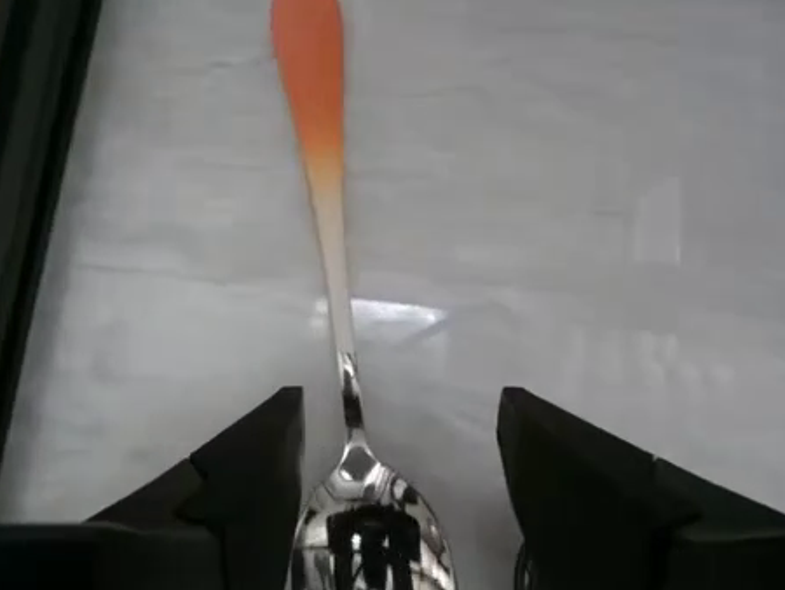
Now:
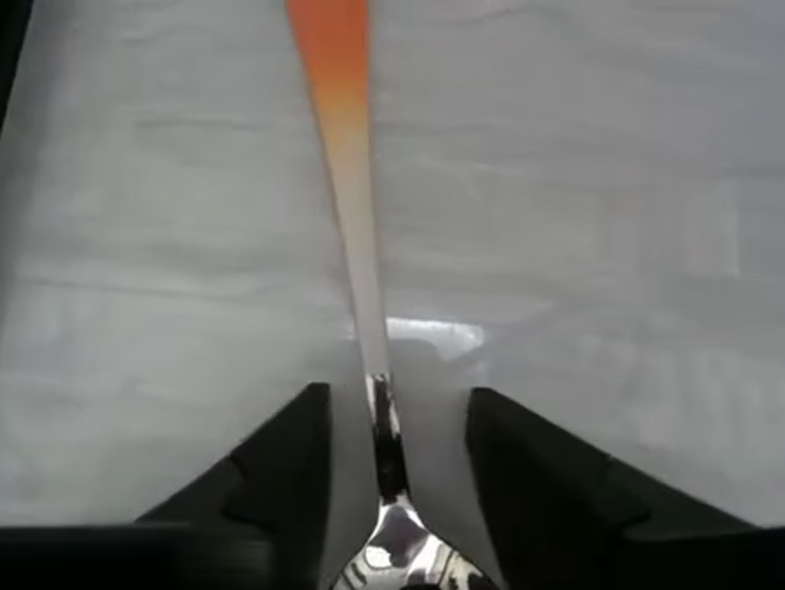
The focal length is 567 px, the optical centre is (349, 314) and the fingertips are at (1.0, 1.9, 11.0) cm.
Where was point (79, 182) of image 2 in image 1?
[125, 203]
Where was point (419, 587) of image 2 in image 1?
[370, 496]
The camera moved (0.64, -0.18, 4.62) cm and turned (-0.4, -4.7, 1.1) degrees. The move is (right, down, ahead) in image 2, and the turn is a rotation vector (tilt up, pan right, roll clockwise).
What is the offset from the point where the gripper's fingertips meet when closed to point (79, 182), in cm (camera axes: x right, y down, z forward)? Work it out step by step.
In image 1: (125, 203)
Lens distortion: small
With the camera's turn undone = (125, 203) rotated by (0.4, 4.7, -1.1) degrees = (175, 206)
Parallax in x = 175 − 79 = 96 px
Pixels from centre = 175 − 349 = -174 px
Depth = (focal length × move right − pixels from centre × move ahead) ÷ parallax = (567 × 0.64 − (-174) × 4.62) ÷ 96 = (362.88 − (-803.88)) ÷ 96 = 1166.76 ÷ 96 = 12.2 cm
Right of the camera = (x − centre x) × depth ÷ focal length = (79 − 349) × 12.2 ÷ 567 = -5.8 cm
Down from the camera = (y − centre y) × depth ÷ focal length = (182 − 314) × 12.2 ÷ 567 = -2.8 cm
Offset = (right, down, depth) − fingertips = (-5.8, -2.8, 12.2) − (1.0, 1.9, 11.0) = (-6.8, -4.7, 1.2) cm
Is that point where the fingertips would close? no
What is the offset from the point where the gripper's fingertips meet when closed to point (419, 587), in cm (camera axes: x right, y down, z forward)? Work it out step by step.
In image 1: (370, 496)
Lens distortion: small
With the camera's turn undone = (370, 496) rotated by (0.4, 4.7, -1.1) degrees = (420, 492)
Parallax in y = 492 − 587 = -95 px
Pixels from centre = 492 − 314 = 178 px
Depth = (focal length × move down − pixels from centre × move ahead) ÷ parallax = (567 × (-0.18) − 178 × 4.62) ÷ (-95) = (-102.06 − 822.36) ÷ (-95) = -924.42 ÷ (-95) = 9.7 cm
Right of the camera = (x − centre x) × depth ÷ focal length = (419 − 349) × 9.7 ÷ 567 = 1.2 cm
Down from the camera = (y − centre y) × depth ÷ focal length = (587 − 314) × 9.7 ÷ 567 = 4.7 cm
Offset = (right, down, depth) − fingertips = (1.2, 4.7, 9.7) − (1.0, 1.9, 11.0) = (0.2, 2.8, -1.3) cm
Is that point where the fingertips would close? no
